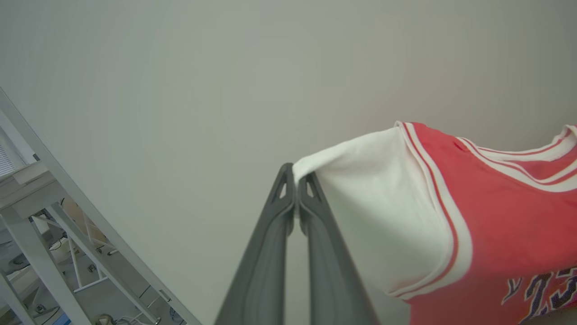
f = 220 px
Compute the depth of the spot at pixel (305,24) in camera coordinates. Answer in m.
0.289m, roughly.
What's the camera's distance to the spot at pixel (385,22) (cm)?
29.3cm.
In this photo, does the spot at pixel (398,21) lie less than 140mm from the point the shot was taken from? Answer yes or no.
No.
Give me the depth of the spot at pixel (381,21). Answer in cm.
It's roughly 29.2cm from the lens.
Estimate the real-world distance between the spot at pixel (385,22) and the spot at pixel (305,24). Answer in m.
The distance is about 0.109m.
